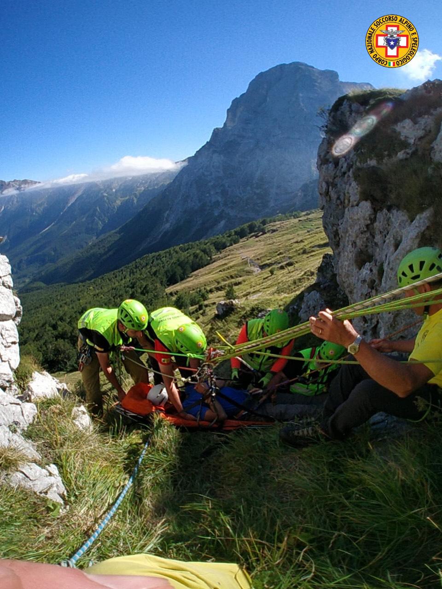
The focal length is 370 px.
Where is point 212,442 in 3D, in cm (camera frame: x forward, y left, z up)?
(512, 11, -207)

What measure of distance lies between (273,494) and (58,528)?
2.11m

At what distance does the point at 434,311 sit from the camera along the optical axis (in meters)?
3.27

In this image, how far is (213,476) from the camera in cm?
448

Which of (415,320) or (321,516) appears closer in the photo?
(321,516)

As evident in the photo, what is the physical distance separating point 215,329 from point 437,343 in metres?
24.8

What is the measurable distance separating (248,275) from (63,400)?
5639 cm

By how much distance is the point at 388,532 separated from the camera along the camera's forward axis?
2754 millimetres

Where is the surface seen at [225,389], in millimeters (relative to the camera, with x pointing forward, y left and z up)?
(6371, -84, -1654)

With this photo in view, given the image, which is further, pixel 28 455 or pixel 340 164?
pixel 340 164

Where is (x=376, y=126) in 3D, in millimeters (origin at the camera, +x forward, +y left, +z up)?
(11602, -4938, 5317)

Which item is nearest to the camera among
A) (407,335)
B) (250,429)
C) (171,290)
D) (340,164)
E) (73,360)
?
(250,429)

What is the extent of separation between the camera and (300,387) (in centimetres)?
623

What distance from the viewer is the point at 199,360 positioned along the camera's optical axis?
6066mm

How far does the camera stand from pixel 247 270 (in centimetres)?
6438

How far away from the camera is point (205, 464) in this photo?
4.74m

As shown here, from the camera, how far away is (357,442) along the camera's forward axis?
3.91 meters

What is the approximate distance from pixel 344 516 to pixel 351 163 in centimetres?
1183

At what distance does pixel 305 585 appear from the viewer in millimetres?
2564

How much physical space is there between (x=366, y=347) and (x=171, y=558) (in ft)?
8.41

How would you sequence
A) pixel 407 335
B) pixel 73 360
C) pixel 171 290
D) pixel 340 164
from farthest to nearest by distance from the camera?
pixel 171 290 → pixel 73 360 → pixel 340 164 → pixel 407 335

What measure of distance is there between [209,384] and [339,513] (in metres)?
2.94
